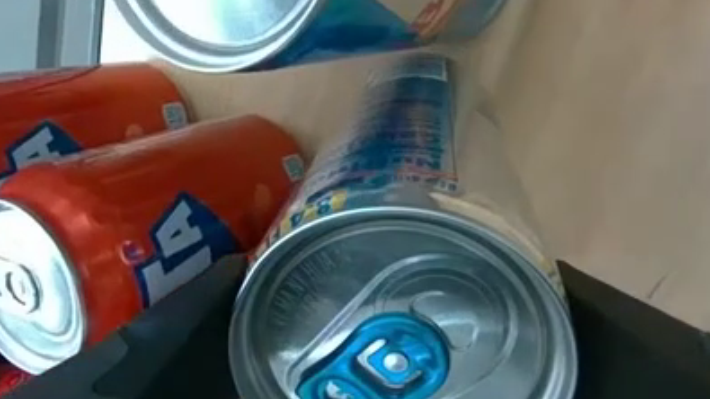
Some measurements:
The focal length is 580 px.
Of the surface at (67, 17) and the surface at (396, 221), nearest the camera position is the surface at (396, 221).
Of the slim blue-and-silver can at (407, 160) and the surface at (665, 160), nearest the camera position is the slim blue-and-silver can at (407, 160).
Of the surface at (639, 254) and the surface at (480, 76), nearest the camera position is the surface at (480, 76).
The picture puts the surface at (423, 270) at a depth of 8 cm.
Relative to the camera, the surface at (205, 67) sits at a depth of 10 cm.
